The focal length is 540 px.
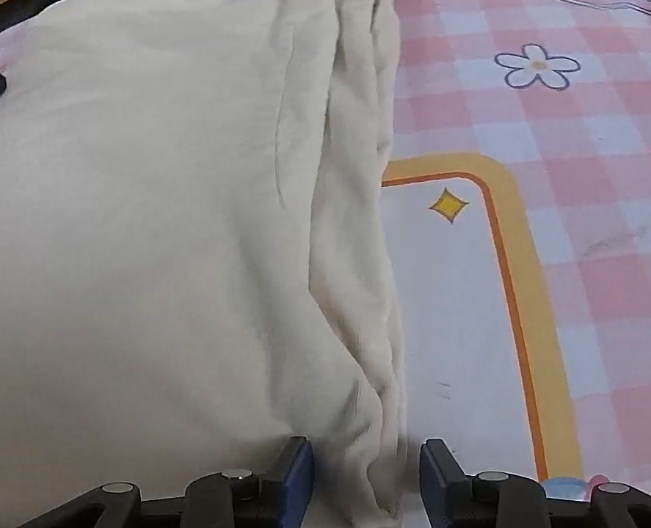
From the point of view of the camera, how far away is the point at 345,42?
0.237 meters

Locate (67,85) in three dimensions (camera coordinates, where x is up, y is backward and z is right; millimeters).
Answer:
(103, -271, -145)

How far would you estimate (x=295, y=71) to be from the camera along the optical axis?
22.3 centimetres

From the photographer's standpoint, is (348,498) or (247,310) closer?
(348,498)

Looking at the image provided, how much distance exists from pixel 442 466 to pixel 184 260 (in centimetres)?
10.9

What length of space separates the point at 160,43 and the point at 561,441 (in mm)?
284

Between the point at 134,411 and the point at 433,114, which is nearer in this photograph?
the point at 134,411

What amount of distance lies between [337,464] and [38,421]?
0.103 meters

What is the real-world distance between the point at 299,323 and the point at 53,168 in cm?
14.8

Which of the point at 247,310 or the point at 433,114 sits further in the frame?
the point at 433,114

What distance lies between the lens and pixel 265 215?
0.585 ft

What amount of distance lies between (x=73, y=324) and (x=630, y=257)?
20.4 centimetres

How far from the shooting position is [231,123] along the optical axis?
0.213 meters

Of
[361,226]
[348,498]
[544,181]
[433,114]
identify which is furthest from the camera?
[433,114]

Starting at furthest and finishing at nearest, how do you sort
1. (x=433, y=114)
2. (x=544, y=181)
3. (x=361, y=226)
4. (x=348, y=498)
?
(x=433, y=114) → (x=544, y=181) → (x=361, y=226) → (x=348, y=498)

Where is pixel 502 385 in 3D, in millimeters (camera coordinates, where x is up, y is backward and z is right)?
(-39, -169, 58)

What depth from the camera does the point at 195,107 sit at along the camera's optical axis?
22.7 cm

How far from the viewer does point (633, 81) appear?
0.237 metres

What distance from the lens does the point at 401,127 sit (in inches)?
9.66

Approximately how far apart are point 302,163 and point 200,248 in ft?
0.152

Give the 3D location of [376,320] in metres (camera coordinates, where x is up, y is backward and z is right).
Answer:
(-0.016, -0.156, 0.015)

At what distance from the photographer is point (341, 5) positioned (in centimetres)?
26.0

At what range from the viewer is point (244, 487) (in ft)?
0.305
